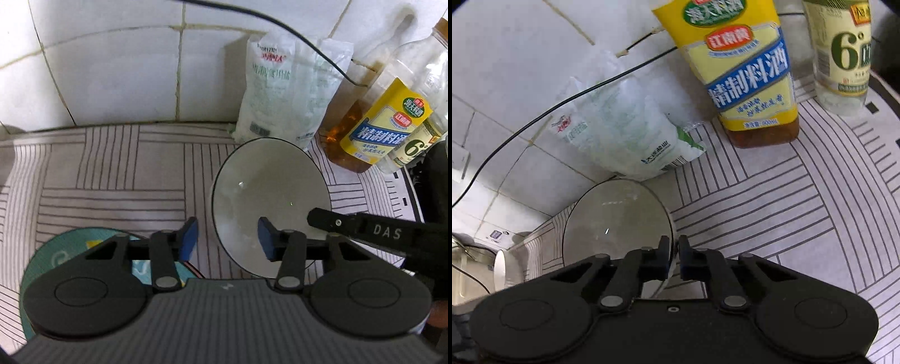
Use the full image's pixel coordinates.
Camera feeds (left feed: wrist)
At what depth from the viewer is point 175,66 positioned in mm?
192

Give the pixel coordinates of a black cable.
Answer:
[279,25]

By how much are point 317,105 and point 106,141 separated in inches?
9.59

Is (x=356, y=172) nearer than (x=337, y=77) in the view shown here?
No

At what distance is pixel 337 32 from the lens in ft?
0.517

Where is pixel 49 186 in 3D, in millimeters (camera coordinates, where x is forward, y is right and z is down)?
(184, -209, 11)

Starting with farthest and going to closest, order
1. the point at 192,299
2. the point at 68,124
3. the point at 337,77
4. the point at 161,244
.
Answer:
the point at 68,124
the point at 337,77
the point at 161,244
the point at 192,299

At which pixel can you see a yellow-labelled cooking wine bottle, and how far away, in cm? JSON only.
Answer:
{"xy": [377, 126], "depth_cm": 19.3}

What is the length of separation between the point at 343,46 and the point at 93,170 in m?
0.298

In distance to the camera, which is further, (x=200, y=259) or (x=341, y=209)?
(x=341, y=209)

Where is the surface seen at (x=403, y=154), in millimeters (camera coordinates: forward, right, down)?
(246, 284, -38)

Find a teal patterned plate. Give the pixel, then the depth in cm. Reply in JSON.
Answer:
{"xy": [56, 257], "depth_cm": 12.9}

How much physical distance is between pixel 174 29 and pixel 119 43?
2.17 inches

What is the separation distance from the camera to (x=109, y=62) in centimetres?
16.7

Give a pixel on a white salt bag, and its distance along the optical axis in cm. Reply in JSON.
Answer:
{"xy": [268, 92], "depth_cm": 17.9}

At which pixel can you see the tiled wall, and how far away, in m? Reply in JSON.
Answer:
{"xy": [112, 70], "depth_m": 0.177}

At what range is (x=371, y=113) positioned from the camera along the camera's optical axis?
0.193 meters

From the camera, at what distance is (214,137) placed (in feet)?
0.846

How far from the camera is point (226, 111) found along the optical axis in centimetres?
26.1

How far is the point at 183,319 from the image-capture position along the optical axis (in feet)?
0.152

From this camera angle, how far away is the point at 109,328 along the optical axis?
3.8 centimetres

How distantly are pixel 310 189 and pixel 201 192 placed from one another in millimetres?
111
